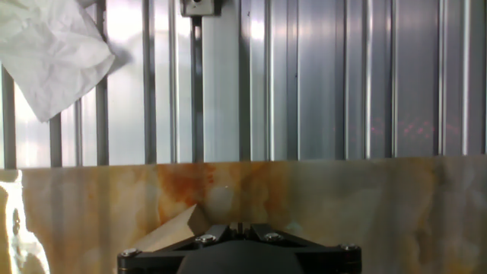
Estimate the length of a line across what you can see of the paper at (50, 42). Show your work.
Physical span ≈ 8.4 cm
Opposite edges: (8, 70), (90, 18)
Span in pixels = √((90 - 8)² + (70 - 18)²) = 97 px
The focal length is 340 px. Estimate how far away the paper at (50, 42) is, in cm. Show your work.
Depth = focal length × physical span / span in pixels = 340 × 8.4 / 97 = 29.4 cm
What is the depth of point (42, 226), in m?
0.292
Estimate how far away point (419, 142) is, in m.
0.288
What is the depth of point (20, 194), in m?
0.292
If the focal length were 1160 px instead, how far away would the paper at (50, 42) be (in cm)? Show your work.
Depth = focal length × physical span / span in pixels = 1160 × 8.4 / 97 = 100.5 cm
